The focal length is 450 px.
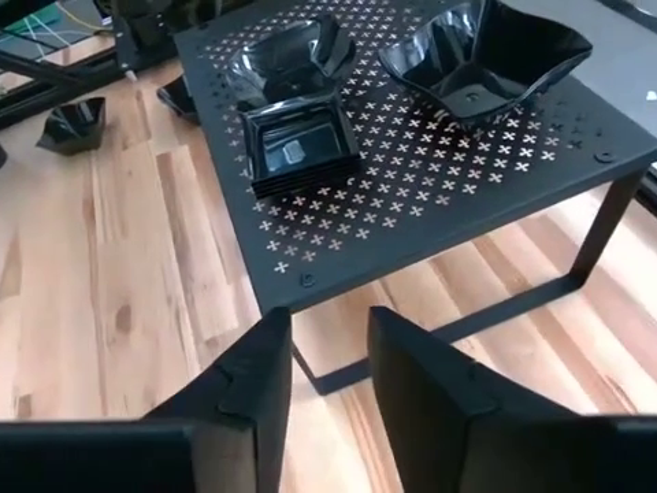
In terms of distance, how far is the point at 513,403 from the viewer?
63 millimetres

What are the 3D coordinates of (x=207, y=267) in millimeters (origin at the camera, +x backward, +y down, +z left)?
(-442, 21, 123)

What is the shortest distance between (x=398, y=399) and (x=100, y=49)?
86.4 cm

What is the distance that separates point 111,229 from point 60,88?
1.074 feet

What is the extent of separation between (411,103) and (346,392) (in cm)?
21.9

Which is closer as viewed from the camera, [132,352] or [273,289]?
[273,289]

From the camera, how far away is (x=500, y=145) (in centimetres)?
26.3

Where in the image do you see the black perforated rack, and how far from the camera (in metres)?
[464,151], 0.266 metres

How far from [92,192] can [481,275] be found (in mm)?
464

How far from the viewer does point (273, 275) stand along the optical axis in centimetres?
23.9

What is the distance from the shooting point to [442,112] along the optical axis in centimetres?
28.7

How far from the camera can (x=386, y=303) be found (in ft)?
1.27

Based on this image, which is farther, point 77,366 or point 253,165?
point 77,366

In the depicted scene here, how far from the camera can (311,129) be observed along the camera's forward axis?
0.27 meters

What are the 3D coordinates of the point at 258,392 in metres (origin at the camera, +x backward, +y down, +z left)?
(-0.063, 0.021, 0.010)

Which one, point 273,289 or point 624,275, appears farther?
point 624,275

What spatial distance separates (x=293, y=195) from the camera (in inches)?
10.58

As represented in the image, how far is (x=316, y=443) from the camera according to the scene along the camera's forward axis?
0.33 metres
